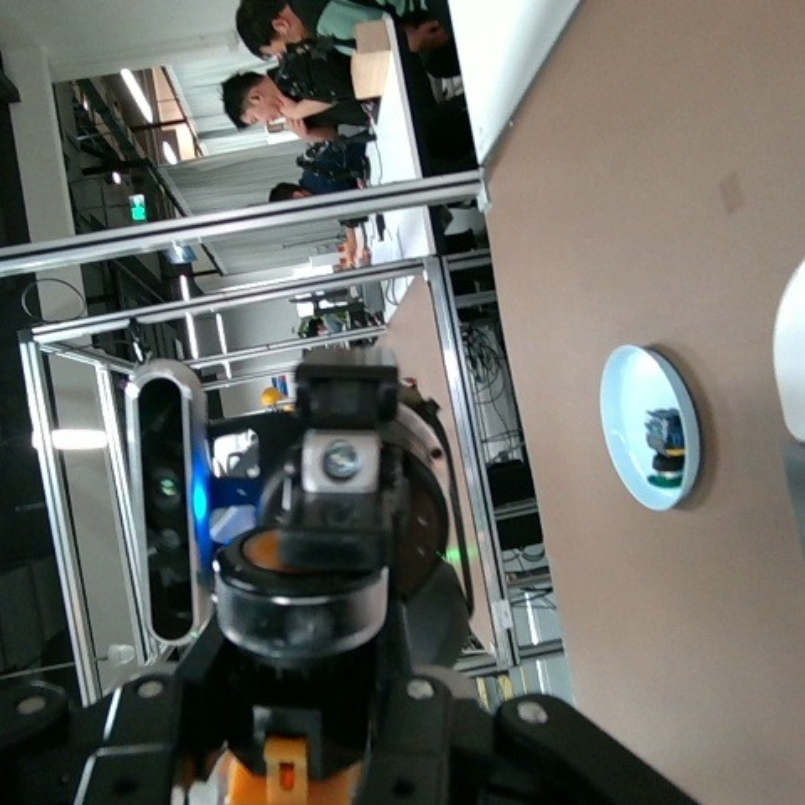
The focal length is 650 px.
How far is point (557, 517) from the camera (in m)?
1.119
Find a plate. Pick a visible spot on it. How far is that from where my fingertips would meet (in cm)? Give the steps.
Where the fingertips would meet: at (312, 641), depth ≈ 16.4 cm
Plate: at (646, 403), depth ≈ 72.0 cm
Ahead = object depth - fingertip depth = 72.0 - 16.4 = 55.6 cm
Right of the fingertips ≈ 33.5 cm
Down from the fingertips ≈ -6.2 cm
Total distance = sqrt(ahead^2 + right^2 + down^2) = sqrt(55.6^2 + 33.5^2 + (-6.2)^2) = 65.2 cm
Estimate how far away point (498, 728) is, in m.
0.109
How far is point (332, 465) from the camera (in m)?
0.188
